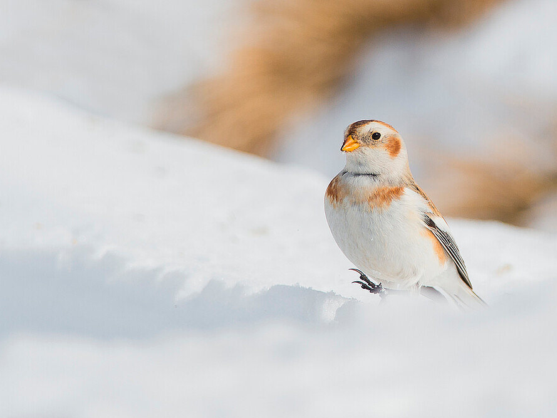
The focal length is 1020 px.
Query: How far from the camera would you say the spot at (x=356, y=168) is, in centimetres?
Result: 72.0 centimetres
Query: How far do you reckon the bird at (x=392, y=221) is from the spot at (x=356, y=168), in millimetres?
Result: 47 millimetres
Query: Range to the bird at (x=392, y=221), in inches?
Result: 27.8 inches
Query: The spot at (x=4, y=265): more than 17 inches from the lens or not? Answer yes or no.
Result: yes
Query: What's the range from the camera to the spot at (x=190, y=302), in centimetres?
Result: 69.6 centimetres
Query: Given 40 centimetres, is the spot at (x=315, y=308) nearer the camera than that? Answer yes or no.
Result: no
